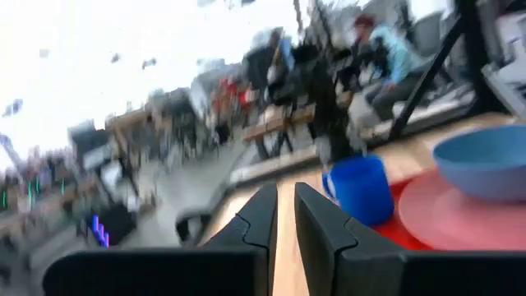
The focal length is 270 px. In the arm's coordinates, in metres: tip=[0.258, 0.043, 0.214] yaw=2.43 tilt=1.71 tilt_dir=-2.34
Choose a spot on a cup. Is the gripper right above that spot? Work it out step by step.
Cup: pixel (361, 188)
Spot straight below the gripper: below the image
Gap right in the image: about 0.089 m
Gap up in the image: about 0.280 m
Image right, in the arm's axes = (cos(yaw), sin(yaw)) = (cos(2.43), sin(2.43)) = (-0.757, 0.653)
Image up, in the arm's axes = (-sin(yaw), cos(yaw)) = (-0.653, -0.757)
Move = gap right * image right + gap up * image up = 0.089 * (-0.757, 0.653) + 0.280 * (-0.653, -0.757) = (-0.250, -0.154) m
New position = tip + move = (0.258, 0.043) + (-0.250, -0.154) = (0.008, -0.111) m
Distance to move = sqrt((-0.250)^2 + (-0.154)^2) = 0.294 m
Lined up (within 0.02 m)? 0.294 >= 0.02, so no
